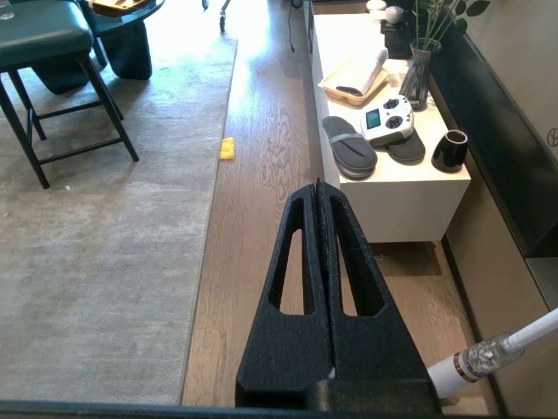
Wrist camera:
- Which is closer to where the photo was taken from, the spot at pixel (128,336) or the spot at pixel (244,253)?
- The spot at pixel (128,336).
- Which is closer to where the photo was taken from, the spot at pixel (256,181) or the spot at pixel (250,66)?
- The spot at pixel (256,181).
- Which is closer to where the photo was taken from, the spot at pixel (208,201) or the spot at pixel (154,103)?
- The spot at pixel (208,201).
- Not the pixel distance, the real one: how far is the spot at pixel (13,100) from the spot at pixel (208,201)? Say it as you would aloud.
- One hundred forty-five centimetres.
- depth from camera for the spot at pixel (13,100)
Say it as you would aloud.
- Two hundred ten centimetres.
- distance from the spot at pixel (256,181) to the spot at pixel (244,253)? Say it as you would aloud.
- Thirty-eight centimetres.
